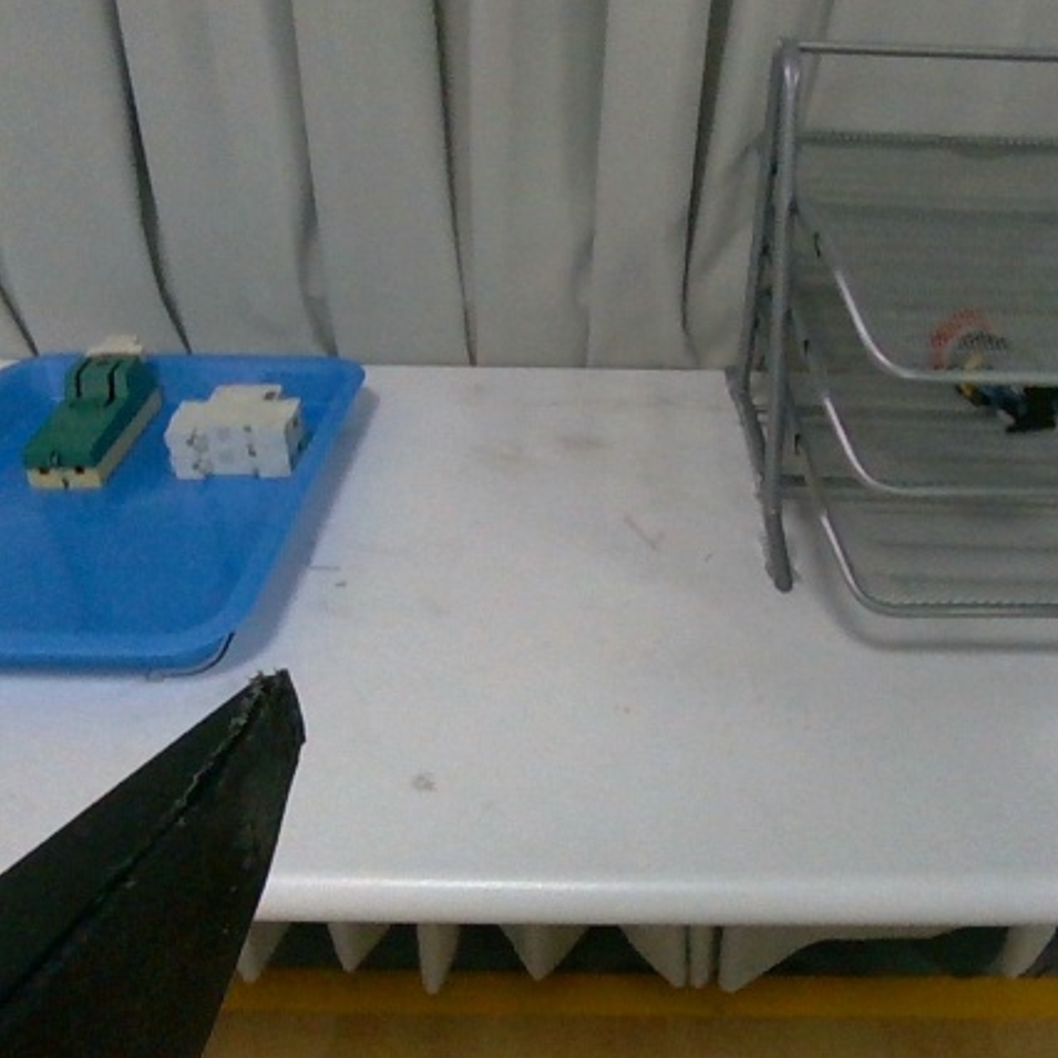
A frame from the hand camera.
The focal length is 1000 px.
1. If the centre marker had to be moved to sit on the rack at x=795, y=366, should the marker go left or right?
(A) left
(B) right
(B)
2. Were the green-and-cream block at x=88, y=418 exchanged with an item placed at the very middle of the picture, in which direction, left or right, would the item be carried?
(A) left
(B) right
(A)
3. From the middle of the image, which direction, right or left, should a sideways sweep go so that it meets the white block at x=237, y=430 on its way to the border?
(A) right
(B) left
(B)
